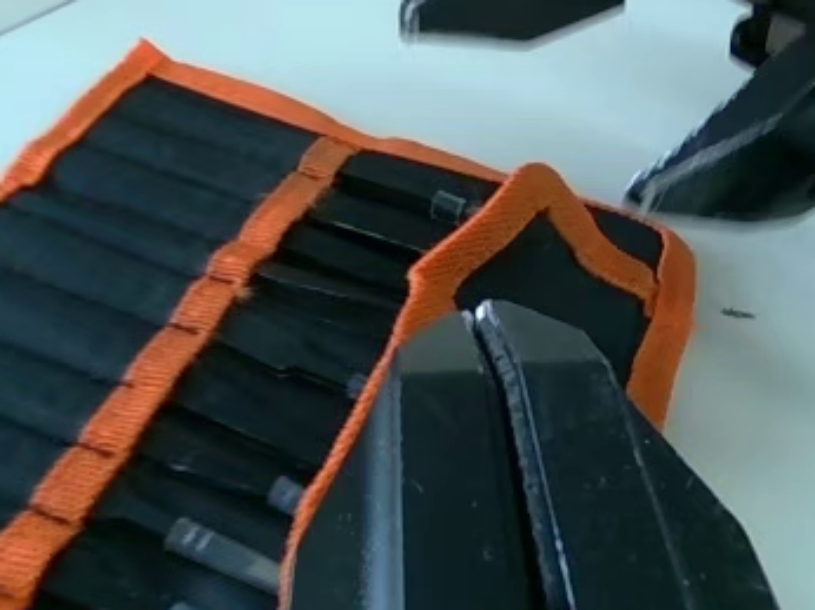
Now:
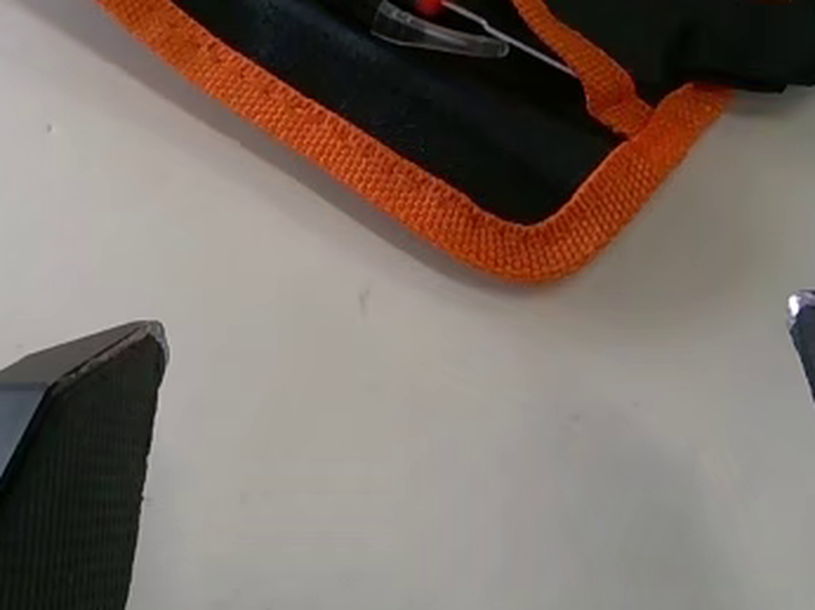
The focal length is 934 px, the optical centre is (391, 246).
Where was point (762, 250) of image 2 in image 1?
out of view
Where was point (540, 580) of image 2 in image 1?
out of view
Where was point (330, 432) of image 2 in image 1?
out of view
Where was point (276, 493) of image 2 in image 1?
out of view
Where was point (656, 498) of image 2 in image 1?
out of view
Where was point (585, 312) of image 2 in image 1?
out of view
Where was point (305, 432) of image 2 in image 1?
out of view
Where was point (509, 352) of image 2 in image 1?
out of view
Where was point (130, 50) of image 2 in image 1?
out of view
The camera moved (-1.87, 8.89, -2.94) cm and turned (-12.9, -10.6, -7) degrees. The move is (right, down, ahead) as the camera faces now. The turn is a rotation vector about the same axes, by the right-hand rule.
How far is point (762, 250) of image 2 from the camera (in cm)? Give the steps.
Match in image 1: out of view, so can't triangulate
Estimated depth: about 16.9 cm
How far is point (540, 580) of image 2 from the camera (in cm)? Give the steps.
Match in image 1: out of view, so can't triangulate
Estimated depth: about 13.4 cm
